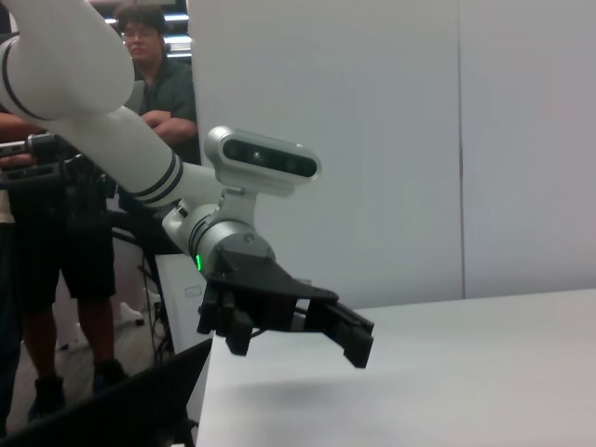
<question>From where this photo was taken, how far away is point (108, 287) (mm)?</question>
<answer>around 2514 mm</answer>
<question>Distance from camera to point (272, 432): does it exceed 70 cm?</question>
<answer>no</answer>
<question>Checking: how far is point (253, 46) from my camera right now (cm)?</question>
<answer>around 82.4 cm</answer>
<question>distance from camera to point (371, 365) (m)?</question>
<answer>around 0.598 m</answer>
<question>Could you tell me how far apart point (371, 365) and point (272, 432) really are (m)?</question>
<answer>around 0.166 m</answer>
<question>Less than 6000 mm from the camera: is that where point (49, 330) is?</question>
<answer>yes</answer>
